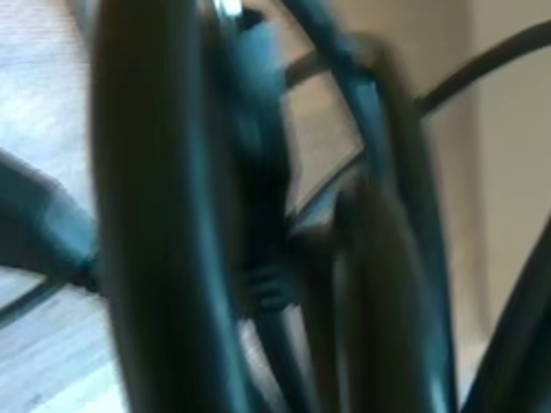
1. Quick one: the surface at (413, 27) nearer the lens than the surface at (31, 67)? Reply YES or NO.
NO
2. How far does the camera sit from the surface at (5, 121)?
Maybe 0.301 m.
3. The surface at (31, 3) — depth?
Estimated at 0.312 m.
